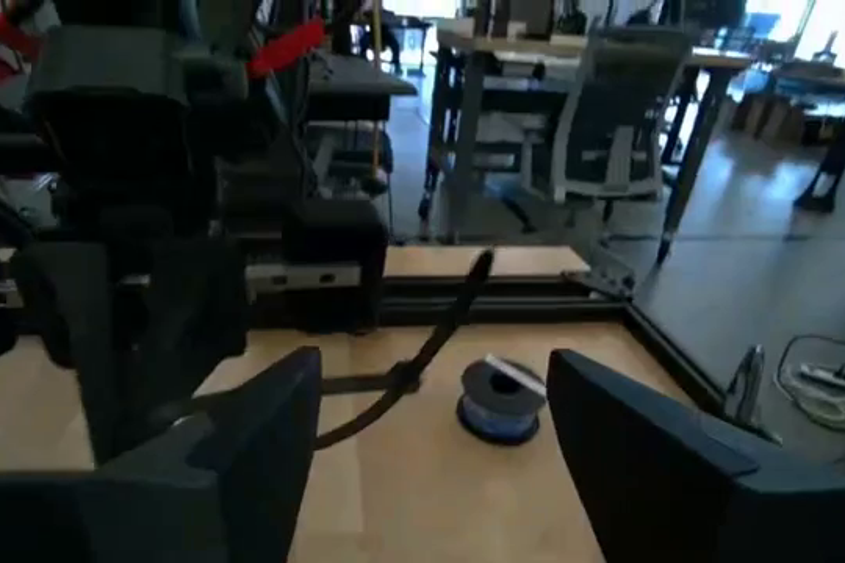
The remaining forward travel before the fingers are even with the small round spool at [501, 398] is 23.6 cm.
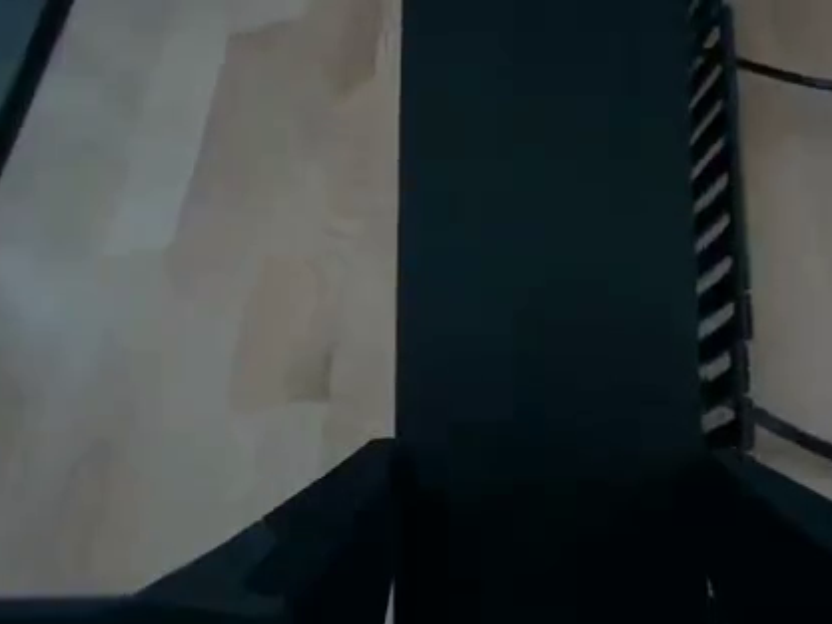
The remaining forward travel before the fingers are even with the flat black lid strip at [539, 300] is 0.9 cm.
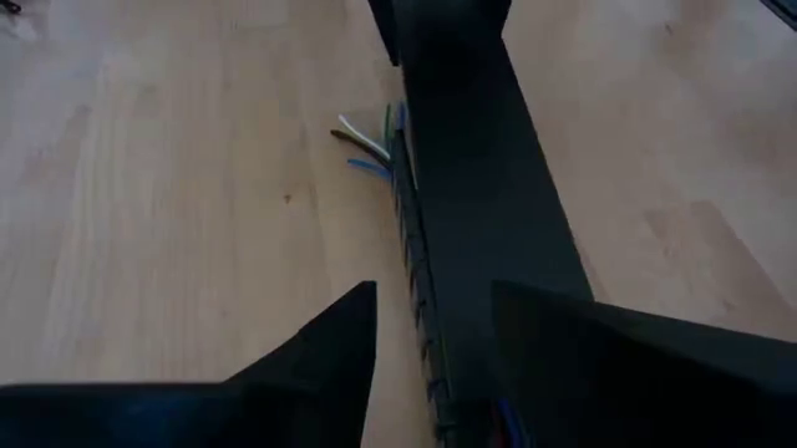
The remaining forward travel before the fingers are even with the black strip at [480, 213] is 4.6 cm.
